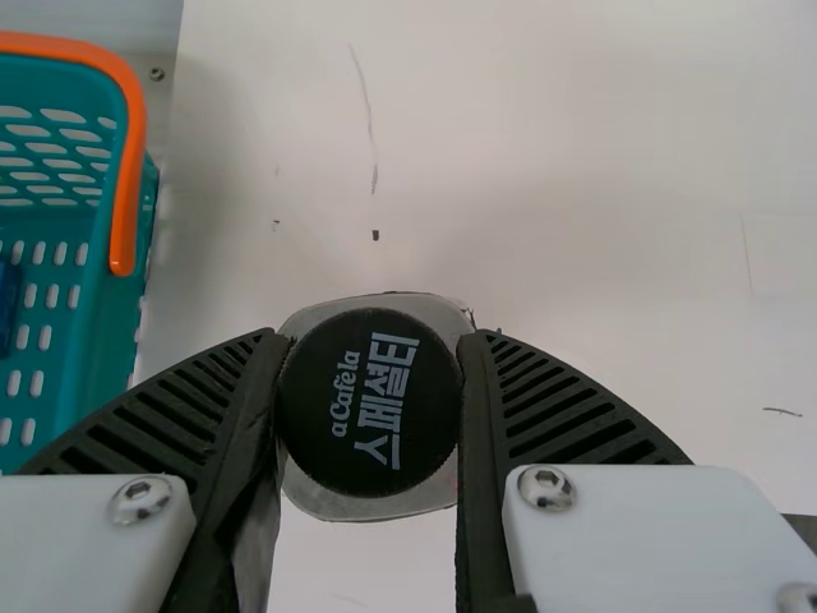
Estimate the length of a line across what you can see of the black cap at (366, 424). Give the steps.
True size ≈ 3.7 cm
Edges: (360, 496), (377, 309)
Size in the image = √((377 − 360)² + (496 − 309)²) = 188 px
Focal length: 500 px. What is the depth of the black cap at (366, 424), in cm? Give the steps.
Depth = focal length × true size ÷ size in the image = 500 × 3.7 ÷ 188 = 9.8 cm
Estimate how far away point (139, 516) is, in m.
0.062
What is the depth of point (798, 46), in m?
0.344
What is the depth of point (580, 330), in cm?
29.1
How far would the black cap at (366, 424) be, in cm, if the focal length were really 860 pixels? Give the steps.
Depth = focal length × true size ÷ size in the image = 860 × 3.7 ÷ 188 = 16.9 cm
